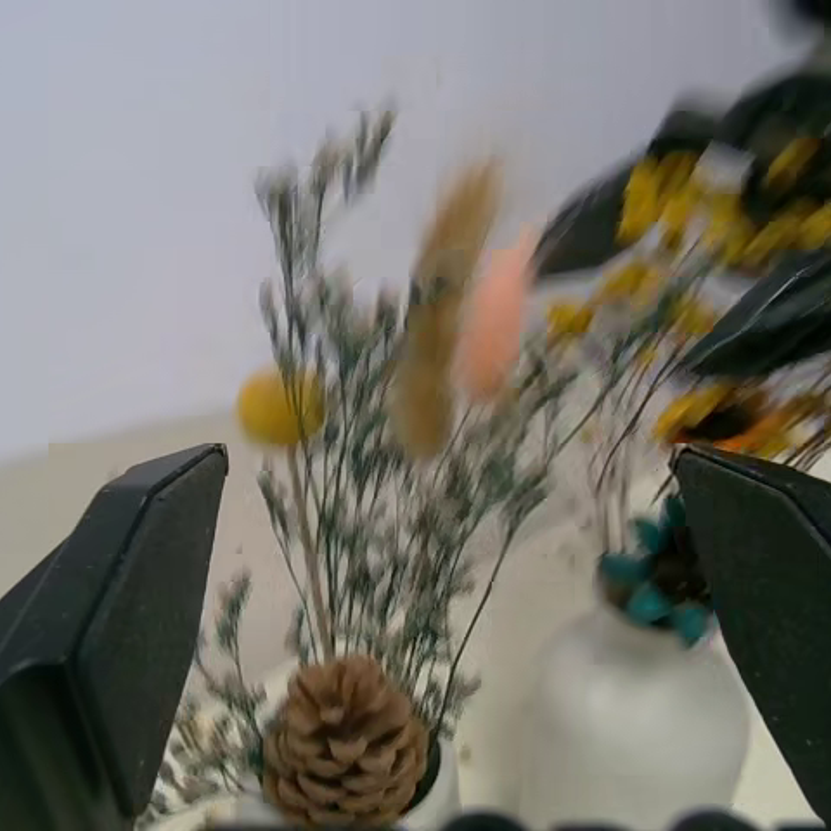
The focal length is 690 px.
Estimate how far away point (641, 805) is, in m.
0.23
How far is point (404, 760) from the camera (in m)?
0.19
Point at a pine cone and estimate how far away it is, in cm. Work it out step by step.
Location: (343, 747)
Edge pixels: (277, 712), (418, 782)
Apparent size = √((418 - 277)² + (782 - 712)²) = 157 px
Actual size ≈ 4.5 cm
Distance from the camera = focal length · actual size / apparent size = 690 · 4.5 / 157 = 19.8 cm
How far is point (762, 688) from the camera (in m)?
0.08
